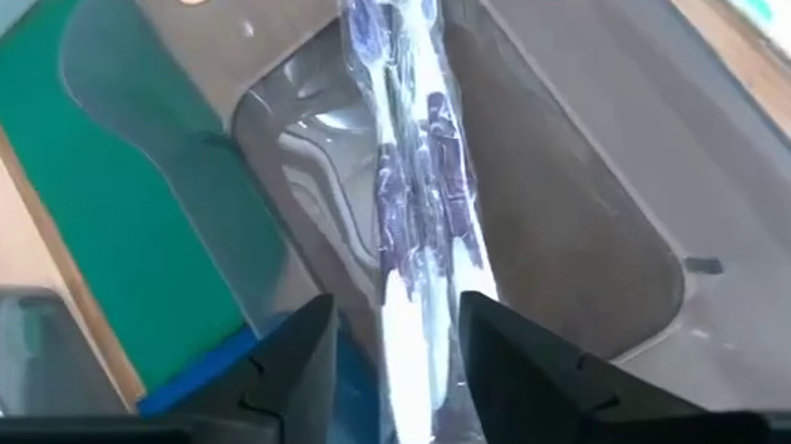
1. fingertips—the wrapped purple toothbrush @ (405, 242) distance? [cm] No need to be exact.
6
